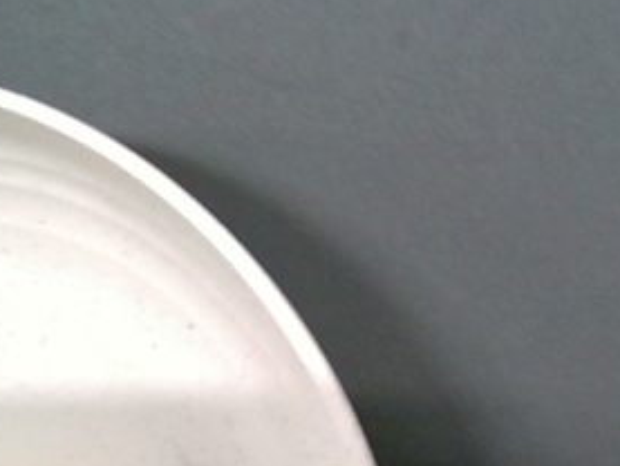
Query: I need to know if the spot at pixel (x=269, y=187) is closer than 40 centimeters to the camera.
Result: Yes
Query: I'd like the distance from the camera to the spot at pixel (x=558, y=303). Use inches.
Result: 6.4 inches
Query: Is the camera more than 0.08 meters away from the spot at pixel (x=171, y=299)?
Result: Yes
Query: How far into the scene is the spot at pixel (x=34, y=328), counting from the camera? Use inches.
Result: 7.5 inches
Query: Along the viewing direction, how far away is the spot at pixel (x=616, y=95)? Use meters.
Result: 0.158 meters
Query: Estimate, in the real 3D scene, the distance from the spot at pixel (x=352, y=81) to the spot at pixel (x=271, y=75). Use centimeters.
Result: 1.6 centimeters
